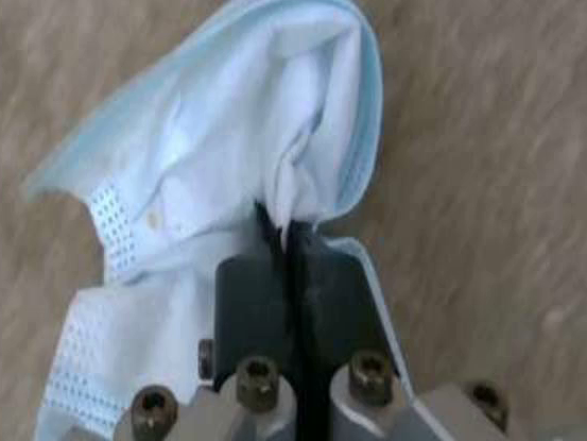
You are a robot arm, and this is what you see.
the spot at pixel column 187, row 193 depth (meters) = 0.125
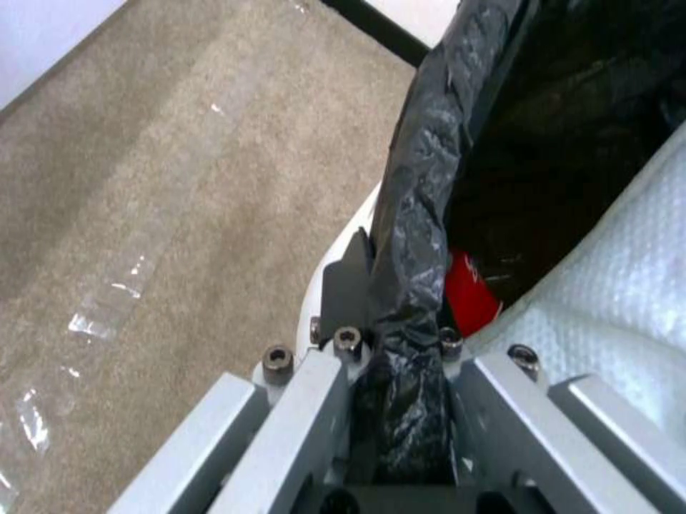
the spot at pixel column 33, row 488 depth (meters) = 0.340
